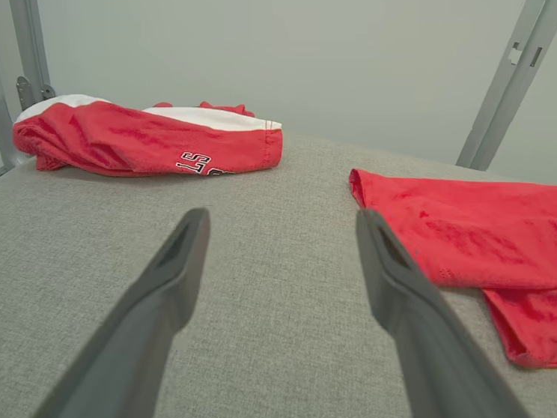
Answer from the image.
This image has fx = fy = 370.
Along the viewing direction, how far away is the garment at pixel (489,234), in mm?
283 mm.
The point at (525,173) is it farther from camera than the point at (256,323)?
Yes.
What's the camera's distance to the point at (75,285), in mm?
232 mm.
